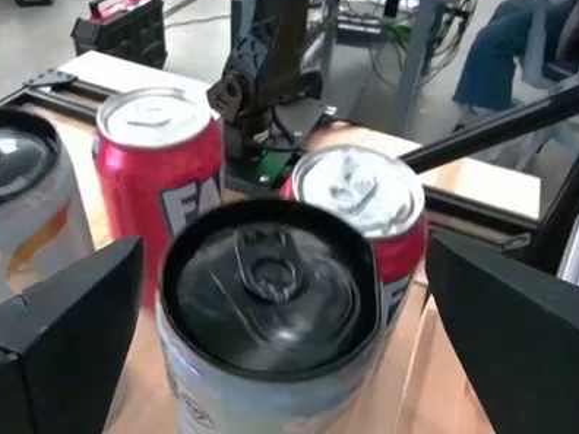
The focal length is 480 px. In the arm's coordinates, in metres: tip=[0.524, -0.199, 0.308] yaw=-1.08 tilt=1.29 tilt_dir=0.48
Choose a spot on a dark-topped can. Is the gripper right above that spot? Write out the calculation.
Dark-topped can: at (266, 292)
Going straight down, the gripper lands at: (288, 276)
Gap right in the picture: about -0.006 m
Gap up in the picture: about -0.005 m
Picture right, in the arm's axes = (cos(yaw), sin(yaw)) = (cos(-1.08), sin(-1.08)) = (0.471, -0.882)
Picture up, in the arm's axes = (-sin(yaw), cos(yaw)) = (0.882, 0.471)
Move = gap right * picture right + gap up * picture up = -0.006 * (0.471, -0.882) + (-0.005) * (0.882, 0.471) = (-0.007, 0.003) m
Goal = tip + move = (0.524, -0.199) + (-0.007, 0.003) = (0.517, -0.196) m
Length of the move = sqrt((-0.007)^2 + 0.003^2) = 0.008 m
Lined up (within 0.02 m)? 0.008 < 0.02, so yes
